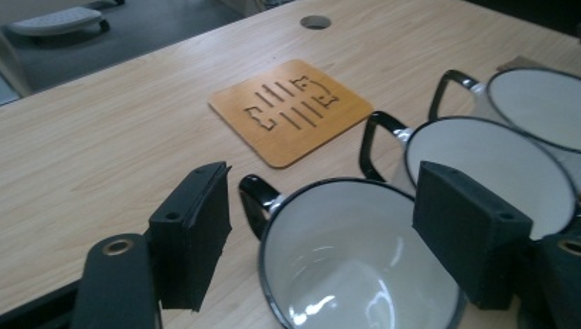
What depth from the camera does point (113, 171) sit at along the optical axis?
0.958 ft

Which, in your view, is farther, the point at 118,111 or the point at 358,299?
the point at 118,111

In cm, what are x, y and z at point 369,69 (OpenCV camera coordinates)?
(10.2, -12.3, 39.9)

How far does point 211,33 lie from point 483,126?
1.321 ft

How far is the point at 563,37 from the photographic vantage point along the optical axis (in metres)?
0.45

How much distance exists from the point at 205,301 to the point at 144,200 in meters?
0.11

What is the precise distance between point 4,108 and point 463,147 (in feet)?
1.56

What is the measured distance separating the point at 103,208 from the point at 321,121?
222 millimetres

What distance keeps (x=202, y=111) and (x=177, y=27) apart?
1.62m

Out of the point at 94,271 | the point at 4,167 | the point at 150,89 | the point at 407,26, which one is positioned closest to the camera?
the point at 94,271

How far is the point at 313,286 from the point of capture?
0.21m

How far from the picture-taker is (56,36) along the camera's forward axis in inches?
64.69

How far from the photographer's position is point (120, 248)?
0.07 m

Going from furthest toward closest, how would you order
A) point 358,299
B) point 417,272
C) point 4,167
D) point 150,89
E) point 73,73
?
point 73,73
point 150,89
point 4,167
point 358,299
point 417,272

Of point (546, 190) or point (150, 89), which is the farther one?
point (150, 89)

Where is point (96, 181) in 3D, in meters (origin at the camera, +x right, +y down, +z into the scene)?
(-0.181, 0.016, 0.284)

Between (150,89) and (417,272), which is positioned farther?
(150,89)

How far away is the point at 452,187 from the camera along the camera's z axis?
83 millimetres

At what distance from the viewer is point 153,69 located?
15.94 inches

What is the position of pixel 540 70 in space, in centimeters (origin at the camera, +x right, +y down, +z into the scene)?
(18.3, -6.9, 22.5)

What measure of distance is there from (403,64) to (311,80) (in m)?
0.13

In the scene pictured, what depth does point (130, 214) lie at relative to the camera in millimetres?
261

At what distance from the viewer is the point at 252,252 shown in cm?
23.8
